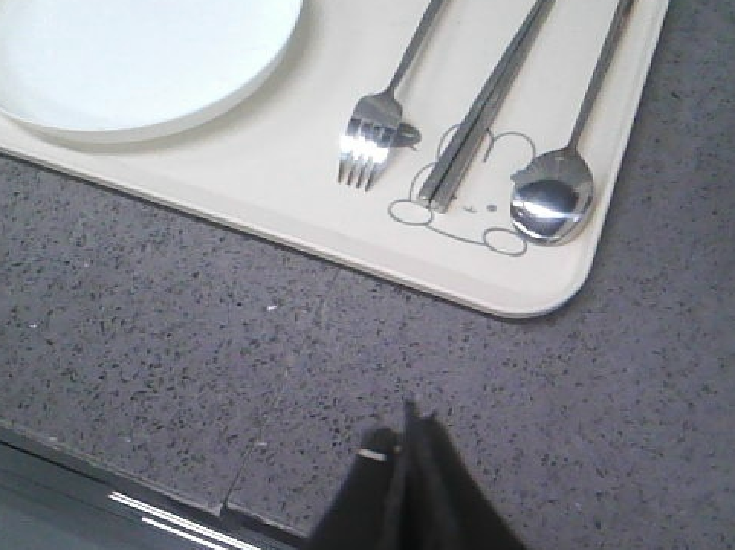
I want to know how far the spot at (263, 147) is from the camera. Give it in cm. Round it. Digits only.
38
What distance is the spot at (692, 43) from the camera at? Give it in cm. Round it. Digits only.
41
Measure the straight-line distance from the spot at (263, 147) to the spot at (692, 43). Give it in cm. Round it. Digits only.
24
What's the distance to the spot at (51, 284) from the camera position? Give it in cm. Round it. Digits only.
34
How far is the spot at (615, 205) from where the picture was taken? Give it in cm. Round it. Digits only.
36
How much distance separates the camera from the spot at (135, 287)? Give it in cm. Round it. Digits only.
34
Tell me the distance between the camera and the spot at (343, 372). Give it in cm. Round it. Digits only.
32
